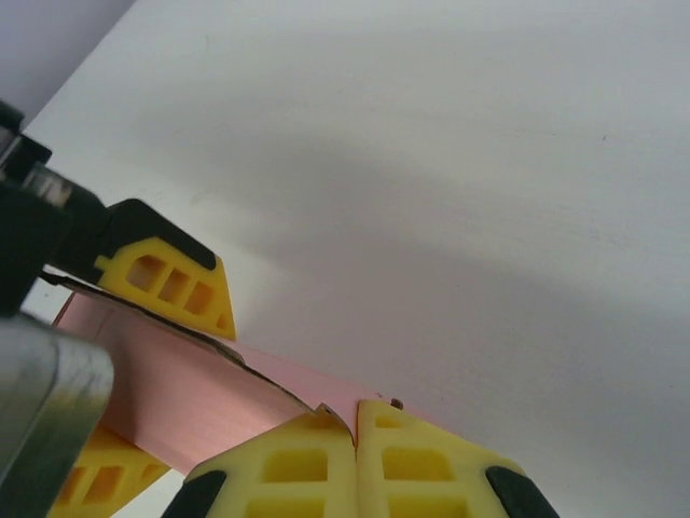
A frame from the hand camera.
**Question:** need distance pixel (546, 90) to pixel (622, 160)
(in cm)
**Answer:** 6.7 cm.

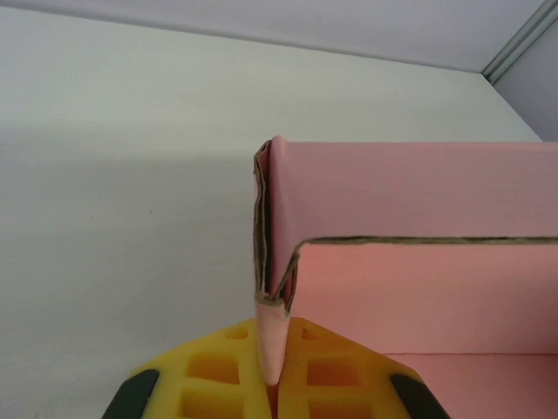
**Question:** need distance pixel (30, 266) to pixel (213, 280)
(in cm)
**Answer:** 11.7 cm.

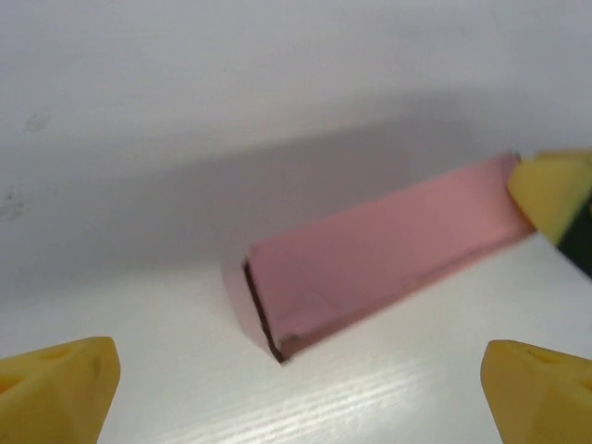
**Question:** need distance pixel (511, 238) to pixel (474, 141)
(in cm)
**Answer:** 16.2 cm.

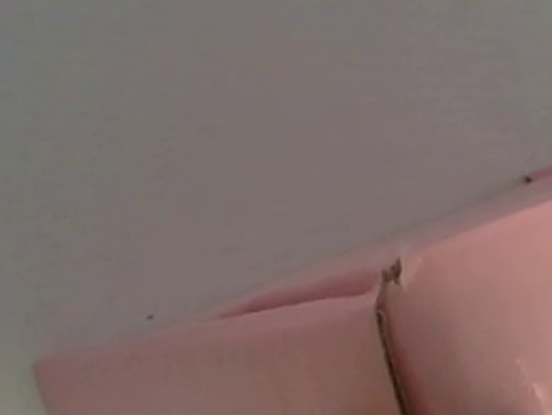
**Question:** need distance pixel (401, 187) to pixel (67, 264)
(in cm)
**Answer:** 8.6 cm.

